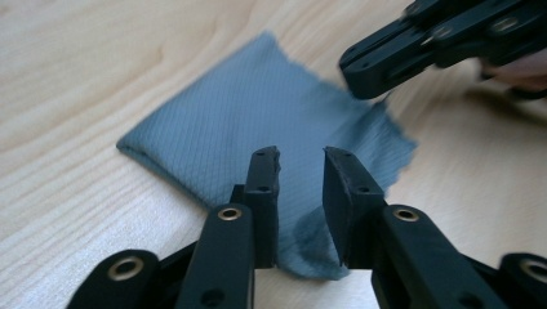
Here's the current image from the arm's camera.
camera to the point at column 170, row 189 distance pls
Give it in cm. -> Roughly 13.9 cm
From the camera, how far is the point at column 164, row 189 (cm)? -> Roughly 13.9 cm
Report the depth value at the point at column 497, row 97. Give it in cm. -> Roughly 22.5 cm
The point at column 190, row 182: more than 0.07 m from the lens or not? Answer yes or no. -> Yes
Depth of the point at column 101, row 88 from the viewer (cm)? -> Roughly 16.7 cm
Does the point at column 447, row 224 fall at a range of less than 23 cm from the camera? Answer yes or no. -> Yes
